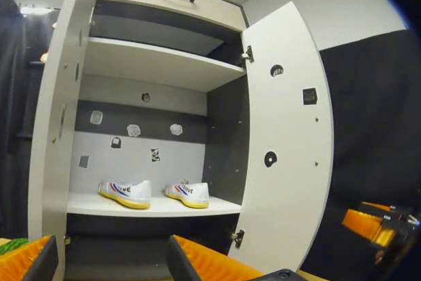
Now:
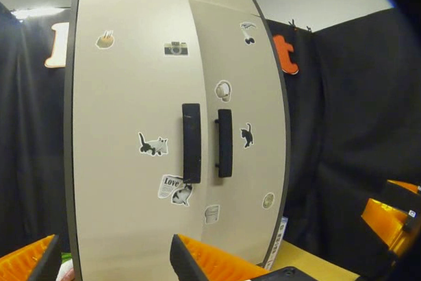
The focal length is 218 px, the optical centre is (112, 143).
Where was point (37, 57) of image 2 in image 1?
[34, 50]
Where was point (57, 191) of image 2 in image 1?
hidden
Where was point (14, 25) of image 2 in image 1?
[18, 18]
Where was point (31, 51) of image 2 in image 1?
[29, 44]
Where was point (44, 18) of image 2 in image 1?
[46, 16]
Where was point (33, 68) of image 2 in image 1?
[28, 61]
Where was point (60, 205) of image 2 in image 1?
hidden
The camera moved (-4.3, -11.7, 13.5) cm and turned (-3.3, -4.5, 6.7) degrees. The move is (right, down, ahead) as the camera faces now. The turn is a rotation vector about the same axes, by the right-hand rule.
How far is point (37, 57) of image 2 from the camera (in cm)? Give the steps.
In image 1: (34, 50)
Lens distortion: too large to triangulate
Estimated depth: about 83.8 cm
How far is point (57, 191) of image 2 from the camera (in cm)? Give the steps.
In image 1: hidden, so can't triangulate
Estimated depth: about 86.0 cm
